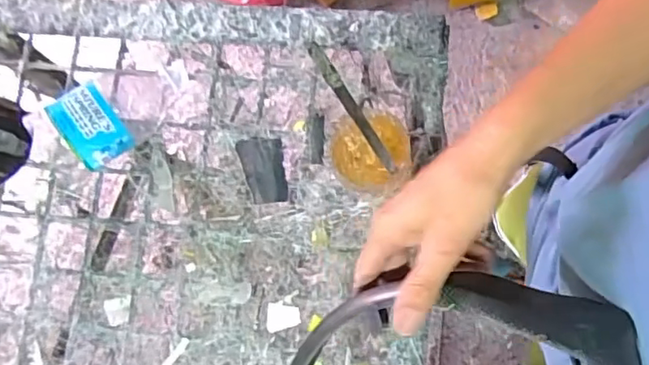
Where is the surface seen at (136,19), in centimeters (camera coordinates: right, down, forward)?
(-20.5, -18.0, 65.1)

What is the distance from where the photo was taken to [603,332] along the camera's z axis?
1.086ft

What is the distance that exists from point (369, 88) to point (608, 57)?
0.30 metres

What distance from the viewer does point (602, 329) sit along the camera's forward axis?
332mm

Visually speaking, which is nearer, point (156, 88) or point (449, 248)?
point (449, 248)

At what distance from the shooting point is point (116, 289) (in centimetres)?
63.7

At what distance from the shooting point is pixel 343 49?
0.61m

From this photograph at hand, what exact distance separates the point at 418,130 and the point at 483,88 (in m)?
0.86

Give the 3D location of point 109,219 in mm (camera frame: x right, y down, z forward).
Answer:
(-226, 38, 646)

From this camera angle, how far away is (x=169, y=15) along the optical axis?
25.41 inches

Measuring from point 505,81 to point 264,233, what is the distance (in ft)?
3.18

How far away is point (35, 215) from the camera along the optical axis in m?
0.66

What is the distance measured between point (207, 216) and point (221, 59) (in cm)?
17.1

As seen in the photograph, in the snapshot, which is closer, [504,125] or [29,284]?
[504,125]

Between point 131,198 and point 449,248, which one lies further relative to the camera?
point 131,198

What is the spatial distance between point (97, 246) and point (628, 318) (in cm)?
52.2

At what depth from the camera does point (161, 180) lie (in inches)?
25.01

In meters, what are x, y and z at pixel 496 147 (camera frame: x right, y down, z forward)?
(0.103, -0.021, 0.339)

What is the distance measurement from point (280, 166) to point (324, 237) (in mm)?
87

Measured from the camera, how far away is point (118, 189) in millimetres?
644

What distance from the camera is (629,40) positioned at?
340 mm
